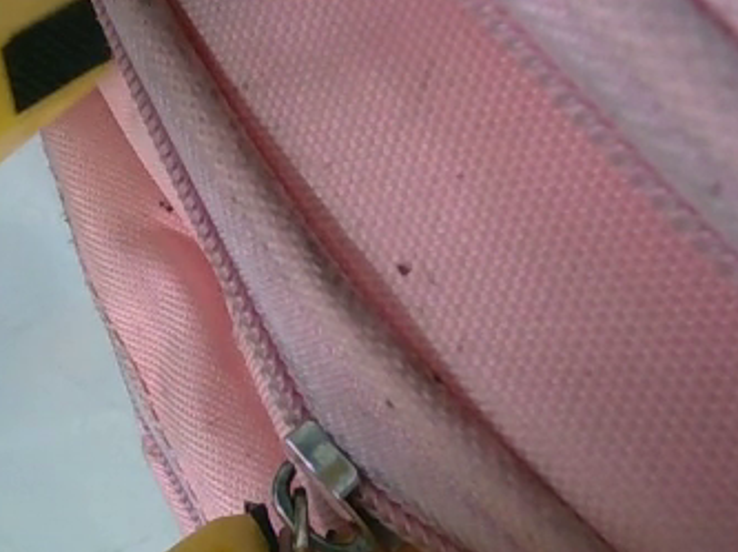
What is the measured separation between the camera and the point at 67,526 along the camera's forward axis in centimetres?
23.9

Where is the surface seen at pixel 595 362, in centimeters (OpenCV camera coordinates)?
(1.7, 0.6, 6.7)

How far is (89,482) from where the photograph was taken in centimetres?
23.6

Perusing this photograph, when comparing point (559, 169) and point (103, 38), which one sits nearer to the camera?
point (559, 169)

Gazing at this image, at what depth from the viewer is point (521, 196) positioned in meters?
0.068

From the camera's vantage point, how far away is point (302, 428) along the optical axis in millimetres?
81

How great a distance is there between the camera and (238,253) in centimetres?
8.3

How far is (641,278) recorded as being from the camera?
0.064m

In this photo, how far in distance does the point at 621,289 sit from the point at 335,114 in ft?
0.092

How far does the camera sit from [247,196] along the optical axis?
0.080 m

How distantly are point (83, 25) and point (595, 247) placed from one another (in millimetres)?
67

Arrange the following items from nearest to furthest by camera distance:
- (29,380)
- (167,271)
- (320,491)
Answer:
(320,491) → (167,271) → (29,380)

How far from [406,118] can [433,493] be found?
0.104 ft

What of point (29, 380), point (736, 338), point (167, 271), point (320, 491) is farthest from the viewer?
point (29, 380)

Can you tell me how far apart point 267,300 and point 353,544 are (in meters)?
0.024

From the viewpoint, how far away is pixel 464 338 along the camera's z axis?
7.2 centimetres

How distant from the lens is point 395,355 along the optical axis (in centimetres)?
7.5

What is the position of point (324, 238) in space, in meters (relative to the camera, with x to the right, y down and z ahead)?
(-0.004, -0.003, 0.079)

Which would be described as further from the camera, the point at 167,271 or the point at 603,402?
the point at 167,271

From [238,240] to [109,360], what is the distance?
0.165 metres

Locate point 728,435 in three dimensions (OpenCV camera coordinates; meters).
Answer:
(0.025, 0.011, 0.063)

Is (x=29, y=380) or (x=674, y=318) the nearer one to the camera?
(x=674, y=318)
